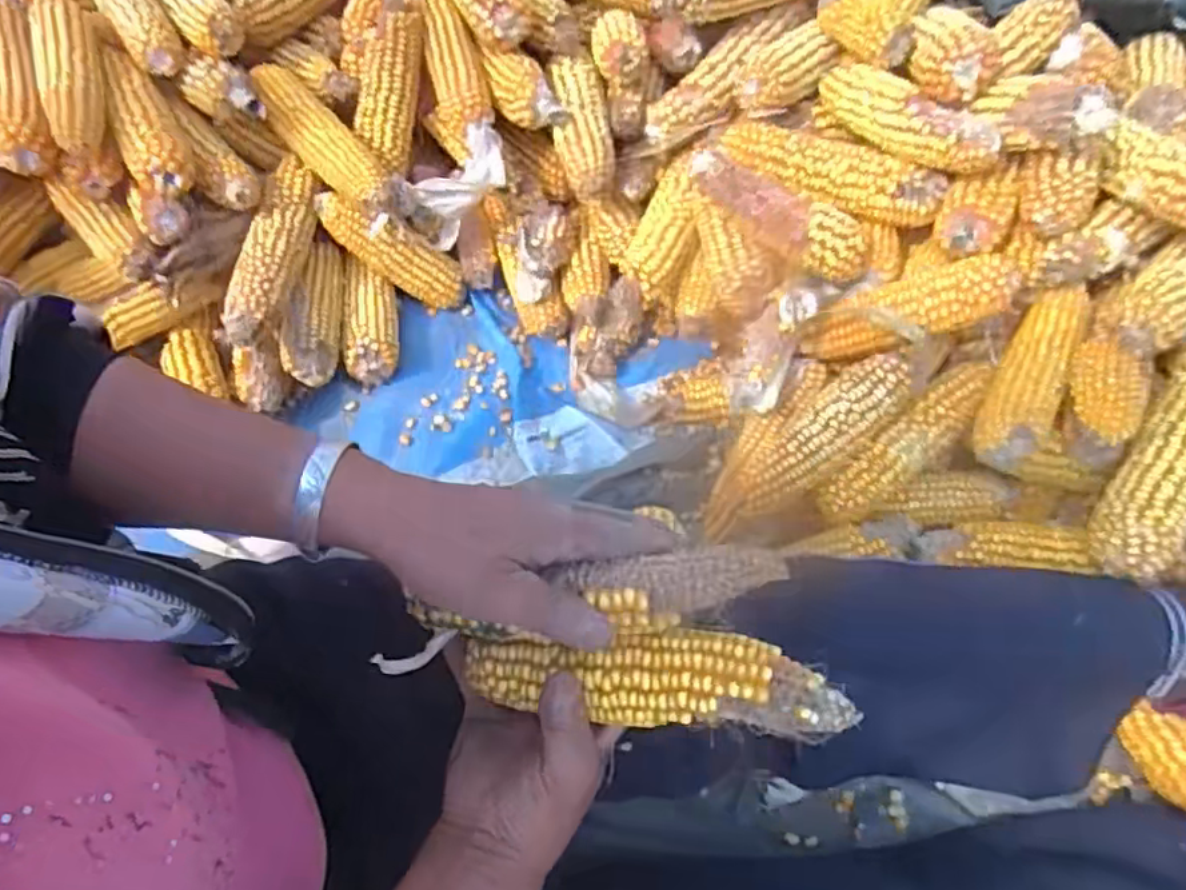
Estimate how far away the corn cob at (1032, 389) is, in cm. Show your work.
Edge pixels: (1079, 284), (999, 470)
Actual span ≈ 14.6 cm
Apparent span = √((1079 − 999)² + (470 − 284)²) = 202 px
Focal length ≈ 790 px
Depth = focal length × actual span / apparent span = 790 × 14.6 / 202 = 57.1 cm
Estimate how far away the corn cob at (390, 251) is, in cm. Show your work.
Edge pixels: (315, 201), (463, 299)
Actual span ≈ 15.8 cm
Apparent span = √((463 − 315)² + (299 − 201)²) = 178 px
Depth = focal length × actual span / apparent span = 790 × 15.8 / 178 = 70.1 cm
